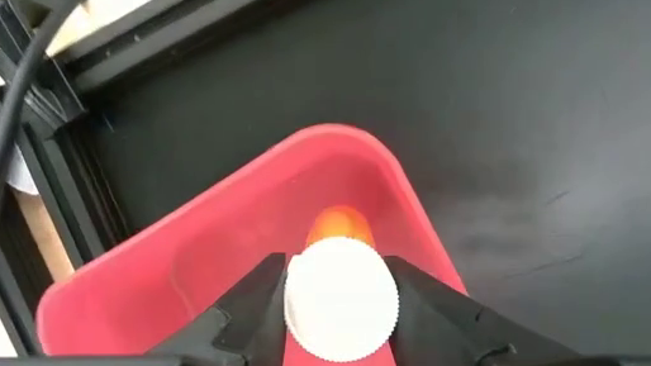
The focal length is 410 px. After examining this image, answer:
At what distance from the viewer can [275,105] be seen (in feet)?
0.559

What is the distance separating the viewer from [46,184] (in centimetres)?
16.9

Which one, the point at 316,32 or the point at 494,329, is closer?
the point at 494,329

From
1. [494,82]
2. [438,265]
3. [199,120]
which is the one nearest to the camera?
[438,265]

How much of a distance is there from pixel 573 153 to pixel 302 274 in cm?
12.1

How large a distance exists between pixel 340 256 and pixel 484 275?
3.98 inches

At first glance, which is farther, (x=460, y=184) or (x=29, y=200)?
(x=29, y=200)

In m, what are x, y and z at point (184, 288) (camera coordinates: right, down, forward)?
(-0.067, 0.049, 0.187)

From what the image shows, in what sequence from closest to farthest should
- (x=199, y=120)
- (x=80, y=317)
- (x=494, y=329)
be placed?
(x=494, y=329) < (x=80, y=317) < (x=199, y=120)

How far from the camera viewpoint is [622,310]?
16.0cm

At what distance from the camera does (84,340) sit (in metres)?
0.134

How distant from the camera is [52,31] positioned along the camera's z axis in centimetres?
15.6

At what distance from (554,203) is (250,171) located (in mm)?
119

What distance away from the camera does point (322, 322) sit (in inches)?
3.38

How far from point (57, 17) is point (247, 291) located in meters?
0.149

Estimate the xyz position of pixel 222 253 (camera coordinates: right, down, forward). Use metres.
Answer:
(-0.047, 0.032, 0.183)

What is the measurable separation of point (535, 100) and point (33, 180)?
0.206m

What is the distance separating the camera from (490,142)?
0.159 m

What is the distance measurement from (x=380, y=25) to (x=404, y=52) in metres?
0.014

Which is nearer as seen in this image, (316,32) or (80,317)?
(80,317)

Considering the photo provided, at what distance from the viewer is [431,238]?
0.323 feet

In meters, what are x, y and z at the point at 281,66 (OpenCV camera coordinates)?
(-0.018, -0.047, 0.168)

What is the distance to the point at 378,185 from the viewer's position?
6.57 inches
